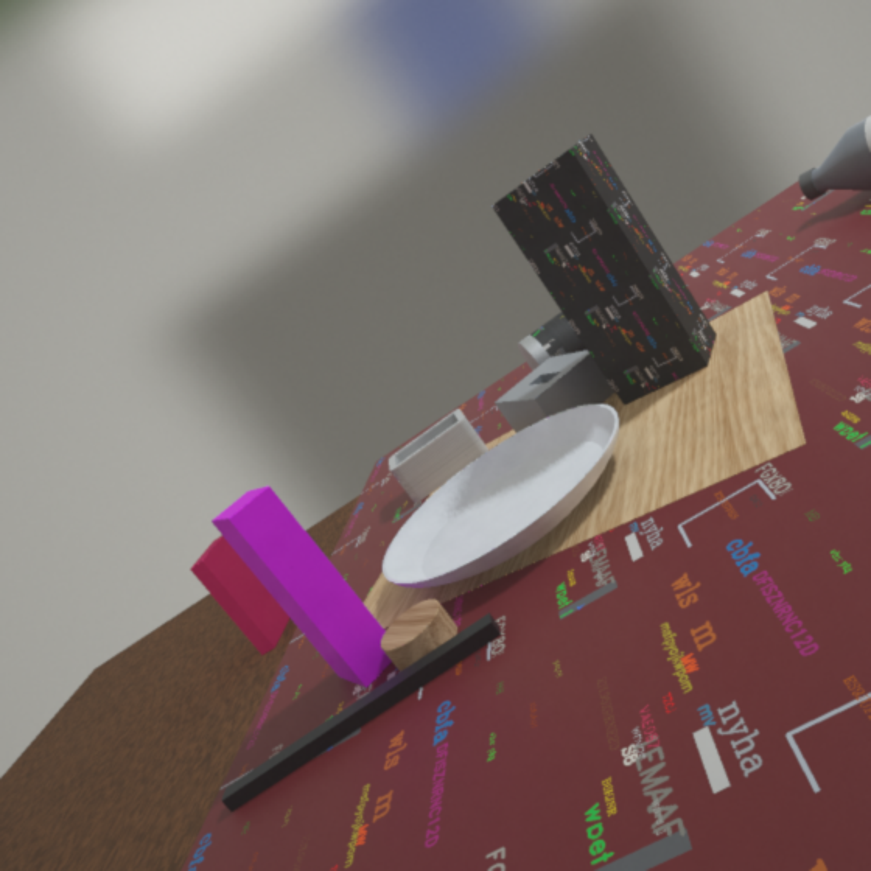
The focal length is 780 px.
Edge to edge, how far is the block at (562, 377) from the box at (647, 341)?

0.6 inches

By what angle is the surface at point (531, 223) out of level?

90°

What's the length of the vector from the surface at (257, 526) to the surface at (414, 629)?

4.8 inches

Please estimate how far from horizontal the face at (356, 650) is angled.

90°

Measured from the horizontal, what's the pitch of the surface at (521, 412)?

90°

